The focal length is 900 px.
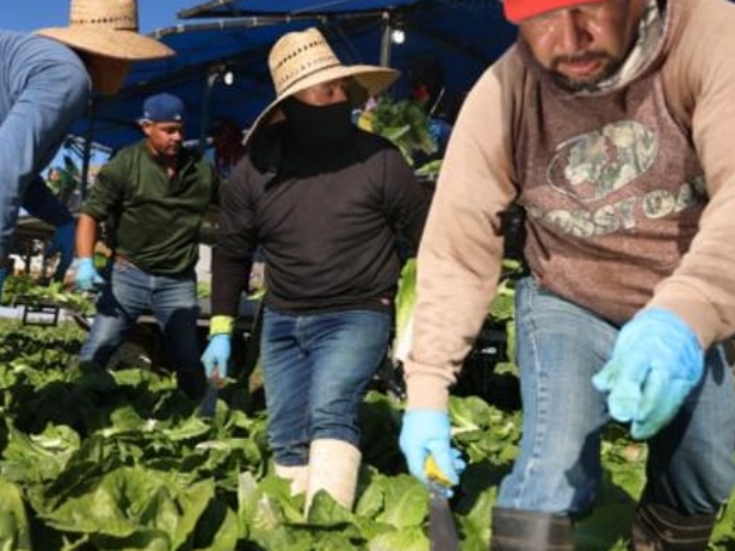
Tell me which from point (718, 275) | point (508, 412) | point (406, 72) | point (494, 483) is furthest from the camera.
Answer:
point (406, 72)

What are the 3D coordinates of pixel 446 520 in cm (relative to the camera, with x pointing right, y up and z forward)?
(20, -61, 222)

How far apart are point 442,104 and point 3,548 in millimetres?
10837

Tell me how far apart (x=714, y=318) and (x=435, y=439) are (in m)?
0.74

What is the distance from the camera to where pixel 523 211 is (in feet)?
7.68

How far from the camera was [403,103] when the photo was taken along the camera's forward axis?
27.1 ft

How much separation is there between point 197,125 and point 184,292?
12889 mm

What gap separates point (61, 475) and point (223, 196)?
73.2 inches

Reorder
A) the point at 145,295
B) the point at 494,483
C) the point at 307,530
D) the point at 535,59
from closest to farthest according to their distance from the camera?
the point at 535,59, the point at 307,530, the point at 494,483, the point at 145,295

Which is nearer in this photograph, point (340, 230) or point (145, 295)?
point (340, 230)

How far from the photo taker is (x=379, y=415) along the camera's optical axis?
16.2ft

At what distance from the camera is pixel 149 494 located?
7.67 ft

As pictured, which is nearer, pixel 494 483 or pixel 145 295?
pixel 494 483

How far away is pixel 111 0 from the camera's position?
154 inches

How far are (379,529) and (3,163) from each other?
5.92 feet

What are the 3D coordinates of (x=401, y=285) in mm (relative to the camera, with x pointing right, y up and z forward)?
(215, -61, 5623)

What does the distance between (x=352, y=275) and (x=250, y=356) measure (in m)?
1.85

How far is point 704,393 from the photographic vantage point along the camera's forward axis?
2203 millimetres

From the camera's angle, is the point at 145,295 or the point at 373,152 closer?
the point at 373,152

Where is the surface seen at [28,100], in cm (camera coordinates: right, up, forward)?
(-121, 63, 325)

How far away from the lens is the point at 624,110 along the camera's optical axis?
2037mm

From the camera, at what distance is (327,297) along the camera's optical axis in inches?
143

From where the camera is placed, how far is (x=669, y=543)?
8.06 feet
